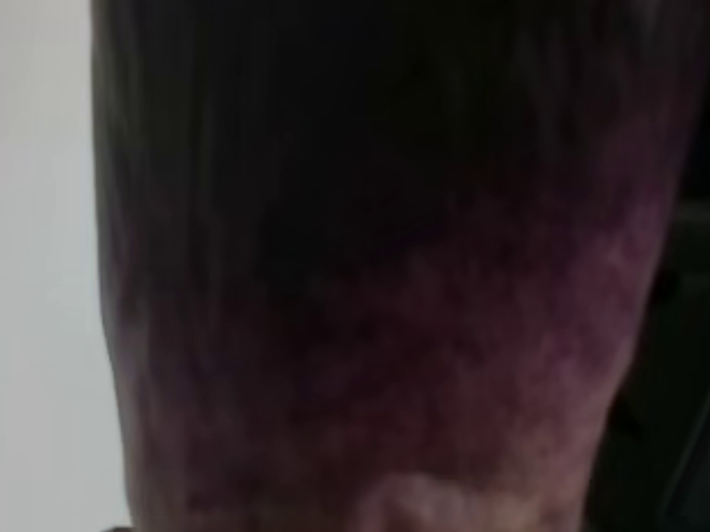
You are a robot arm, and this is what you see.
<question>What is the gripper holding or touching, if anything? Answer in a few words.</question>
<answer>Can't tell; no gripper clearly visible.</answer>
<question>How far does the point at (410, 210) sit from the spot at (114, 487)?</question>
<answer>about 23.6 cm</answer>
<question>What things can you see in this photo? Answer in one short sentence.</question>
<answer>A large, blurry, dark purplish object fills most of the view, with a pale area on the left and a dark area on the right.</answer>
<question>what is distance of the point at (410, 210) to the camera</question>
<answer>about 7.7 cm</answer>
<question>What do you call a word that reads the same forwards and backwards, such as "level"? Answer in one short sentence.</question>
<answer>It is called a palindrome.</answer>
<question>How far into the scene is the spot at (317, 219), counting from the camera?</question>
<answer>about 7.7 cm</answer>
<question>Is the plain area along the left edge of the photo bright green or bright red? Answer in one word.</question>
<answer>Neither</answer>
